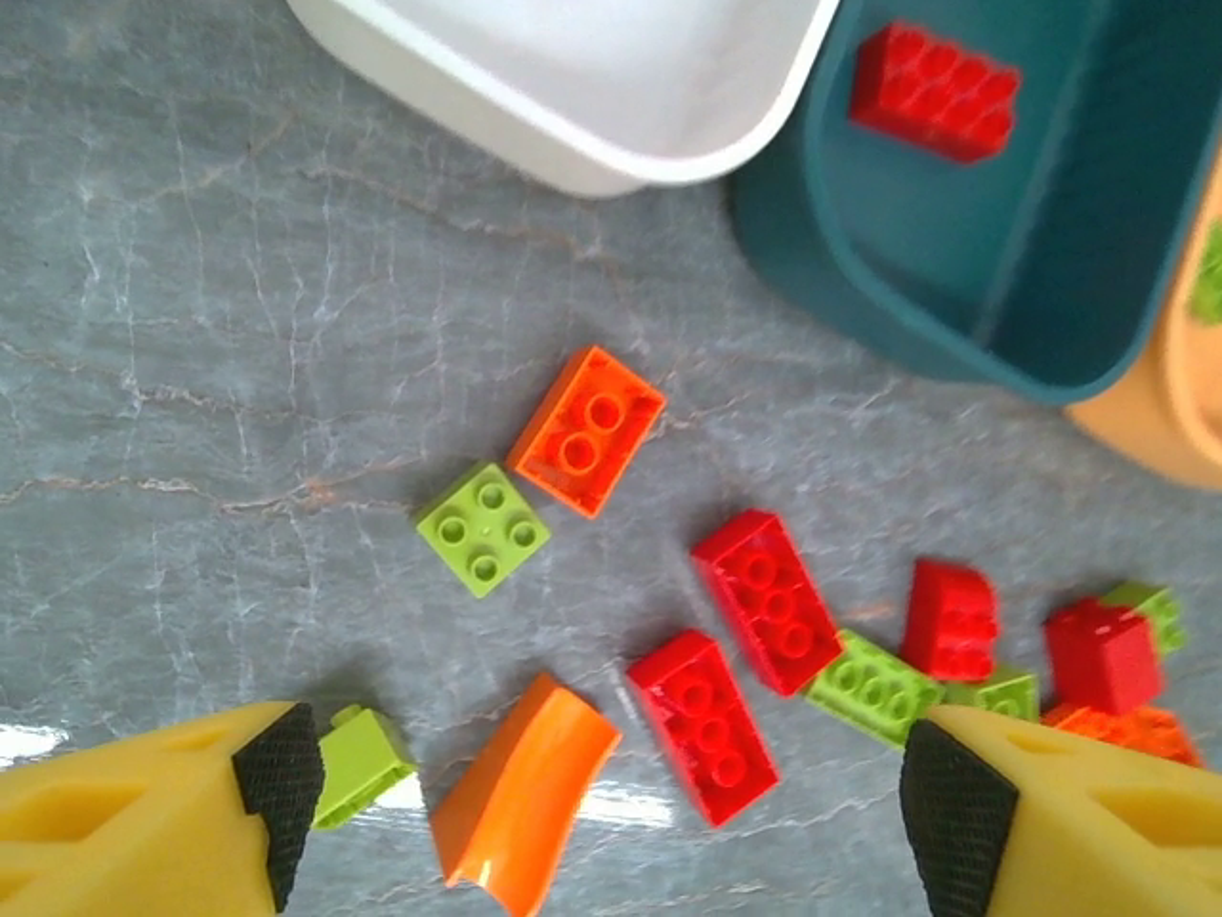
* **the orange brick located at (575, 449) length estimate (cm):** 5
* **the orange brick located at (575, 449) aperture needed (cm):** 3
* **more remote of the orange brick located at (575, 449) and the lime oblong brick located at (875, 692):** lime oblong brick
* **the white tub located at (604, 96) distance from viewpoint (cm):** 26
